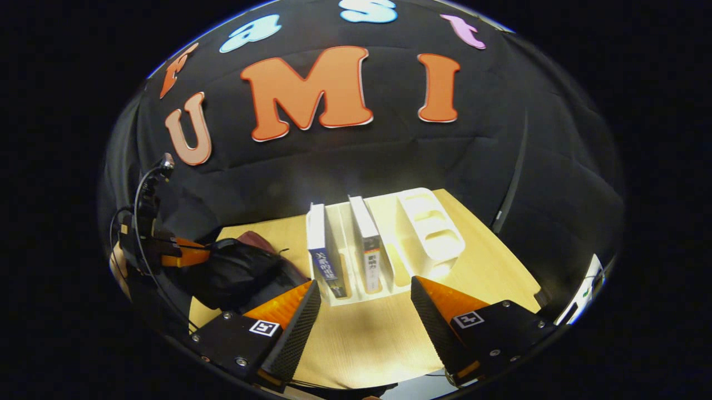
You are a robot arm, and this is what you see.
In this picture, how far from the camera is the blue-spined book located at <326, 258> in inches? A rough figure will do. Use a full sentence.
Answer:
In camera coordinates, the blue-spined book located at <326, 258> has a depth of 12 inches.
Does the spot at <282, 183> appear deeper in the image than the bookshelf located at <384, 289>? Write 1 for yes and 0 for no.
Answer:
1
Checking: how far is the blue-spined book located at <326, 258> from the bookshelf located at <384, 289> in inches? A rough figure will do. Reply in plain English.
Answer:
Straight-line distance, the blue-spined book located at <326, 258> to the bookshelf located at <384, 289>: 8 inches.
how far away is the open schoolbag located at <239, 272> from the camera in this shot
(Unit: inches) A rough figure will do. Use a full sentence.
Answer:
The open schoolbag located at <239, 272> is at a depth of 11 inches.
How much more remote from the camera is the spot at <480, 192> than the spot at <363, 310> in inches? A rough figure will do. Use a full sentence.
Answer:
From the camera, the spot at <480, 192> is more distant than the spot at <363, 310> by 15 inches.
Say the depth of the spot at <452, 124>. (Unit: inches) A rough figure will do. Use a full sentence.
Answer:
From where the picture was taken, the spot at <452, 124> is about 20 inches away.
